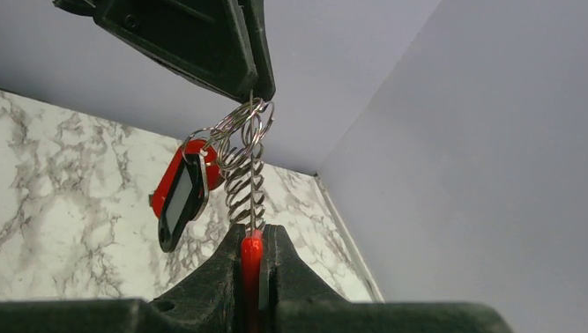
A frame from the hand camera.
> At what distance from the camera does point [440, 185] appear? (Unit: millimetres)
Somewhere near 726 millimetres.
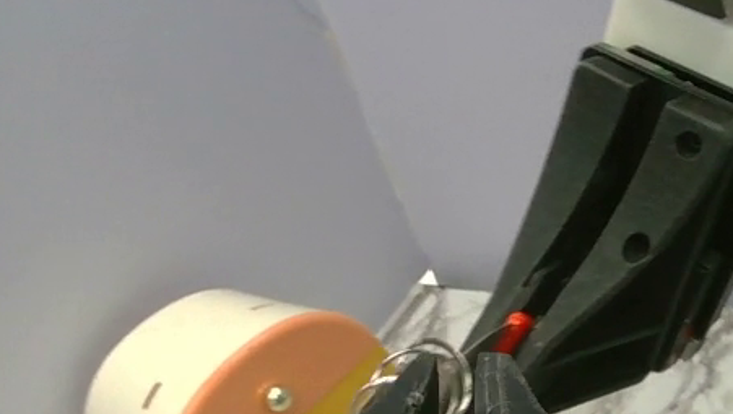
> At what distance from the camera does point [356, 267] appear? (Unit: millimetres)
Somewhere near 946 millimetres.
